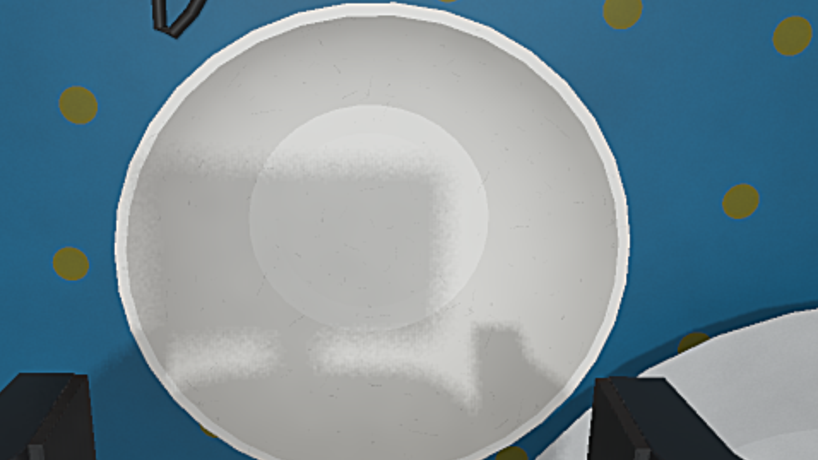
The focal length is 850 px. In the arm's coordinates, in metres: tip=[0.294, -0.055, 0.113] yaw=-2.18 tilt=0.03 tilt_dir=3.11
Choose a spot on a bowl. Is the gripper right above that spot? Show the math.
Bowl: at (372, 243)
Going straight down, the gripper lands at: (341, 208)
Error right in the image ≈ 0.009 m
Error up in the image ≈ -0.011 m
Image right, in the arm's axes = (cos(yaw), sin(yaw)) = (cos(-2.18), sin(-2.18)) = (-0.572, -0.820)
Image up, in the arm's axes = (-sin(yaw), cos(yaw)) = (0.820, -0.572)
Move = error right * image right + error up * image up = 0.009 * (-0.572, -0.820) + (-0.011) * (0.820, -0.572) = (-0.014, -0.001) m
Goal = tip + move = (0.294, -0.055) + (-0.014, -0.001) = (0.280, -0.056) m
Distance to move = sqrt((-0.014)^2 + (-0.001)^2) = 0.014 m
Lined up (within 0.02 m)? 0.014 < 0.02, so yes
